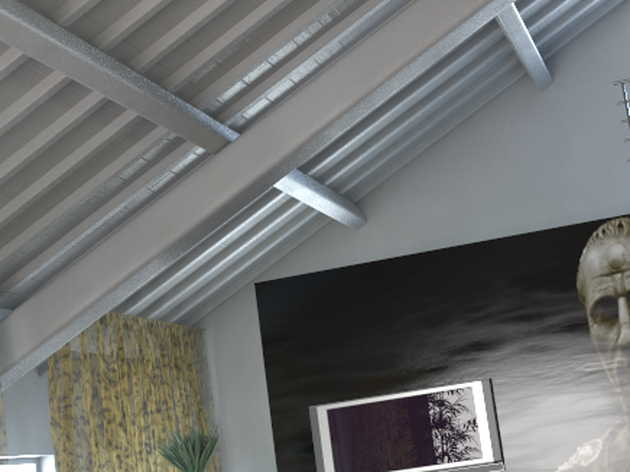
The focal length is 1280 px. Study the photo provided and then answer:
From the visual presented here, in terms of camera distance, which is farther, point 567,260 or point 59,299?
point 567,260

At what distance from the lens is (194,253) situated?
10127mm

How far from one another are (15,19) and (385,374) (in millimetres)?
4381

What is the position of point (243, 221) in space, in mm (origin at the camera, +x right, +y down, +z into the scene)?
(-554, -114, 10046)

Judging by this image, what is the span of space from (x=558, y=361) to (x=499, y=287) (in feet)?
2.18

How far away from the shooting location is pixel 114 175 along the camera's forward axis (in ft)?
26.5

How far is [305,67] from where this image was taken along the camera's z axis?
8457 mm

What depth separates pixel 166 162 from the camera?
8.42 meters

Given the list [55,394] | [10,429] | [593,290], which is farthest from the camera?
[55,394]

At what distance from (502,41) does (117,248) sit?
3.66 meters

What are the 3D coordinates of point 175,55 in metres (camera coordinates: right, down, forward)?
(-0.79, -1.03, 7.36)

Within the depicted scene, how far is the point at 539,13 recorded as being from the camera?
32.8 ft

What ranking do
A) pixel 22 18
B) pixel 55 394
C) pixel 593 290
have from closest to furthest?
pixel 22 18, pixel 593 290, pixel 55 394

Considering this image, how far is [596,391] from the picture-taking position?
344 inches

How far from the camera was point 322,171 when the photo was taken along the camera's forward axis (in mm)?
10268

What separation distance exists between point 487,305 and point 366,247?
89.3 inches

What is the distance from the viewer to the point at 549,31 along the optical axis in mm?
10379

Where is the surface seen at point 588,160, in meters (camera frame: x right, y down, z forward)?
(2.30, -0.63, 10.65)

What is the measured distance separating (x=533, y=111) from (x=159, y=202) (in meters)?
4.00

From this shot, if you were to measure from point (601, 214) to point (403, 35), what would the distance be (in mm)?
3447

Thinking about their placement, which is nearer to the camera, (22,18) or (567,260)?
(22,18)

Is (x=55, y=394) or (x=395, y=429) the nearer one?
(x=395, y=429)

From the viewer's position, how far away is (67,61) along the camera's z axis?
6.26 metres
